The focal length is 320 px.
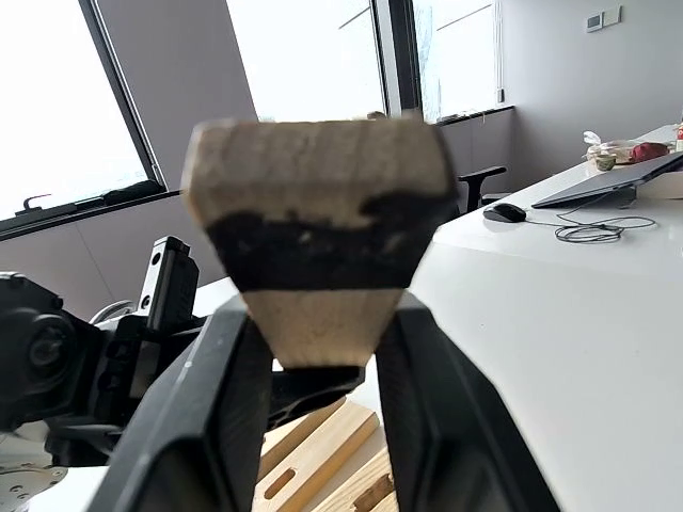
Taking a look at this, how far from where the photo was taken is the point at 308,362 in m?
0.095

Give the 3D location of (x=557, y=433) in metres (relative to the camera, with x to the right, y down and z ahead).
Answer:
(0.193, 0.138, 0.281)

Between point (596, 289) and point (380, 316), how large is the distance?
52.4 centimetres

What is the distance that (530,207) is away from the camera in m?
0.824

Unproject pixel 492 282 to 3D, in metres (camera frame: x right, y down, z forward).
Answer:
(0.260, 0.013, 0.535)

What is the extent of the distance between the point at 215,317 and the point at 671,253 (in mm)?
693

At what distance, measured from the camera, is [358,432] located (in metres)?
0.310

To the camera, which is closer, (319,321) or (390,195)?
(390,195)

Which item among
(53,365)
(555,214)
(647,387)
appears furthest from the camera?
(555,214)

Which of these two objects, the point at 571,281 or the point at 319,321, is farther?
the point at 571,281

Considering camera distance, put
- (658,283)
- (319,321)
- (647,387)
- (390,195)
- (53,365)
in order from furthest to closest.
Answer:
(658,283)
(647,387)
(53,365)
(319,321)
(390,195)

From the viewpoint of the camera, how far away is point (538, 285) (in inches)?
19.62

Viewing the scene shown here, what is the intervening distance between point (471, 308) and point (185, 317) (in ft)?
1.394

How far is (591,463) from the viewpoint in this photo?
25.3 cm

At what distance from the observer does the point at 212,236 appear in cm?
5.2

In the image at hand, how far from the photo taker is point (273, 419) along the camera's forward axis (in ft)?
0.393

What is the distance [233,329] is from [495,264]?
0.609 meters

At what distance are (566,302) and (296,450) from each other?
15.77 inches

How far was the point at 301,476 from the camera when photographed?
276 millimetres

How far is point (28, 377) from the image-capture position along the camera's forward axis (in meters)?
0.110

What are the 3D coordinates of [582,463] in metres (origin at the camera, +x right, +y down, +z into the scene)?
(0.195, 0.149, 0.254)

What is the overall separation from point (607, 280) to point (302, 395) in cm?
54.5

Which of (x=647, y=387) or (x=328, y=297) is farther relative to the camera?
(x=647, y=387)
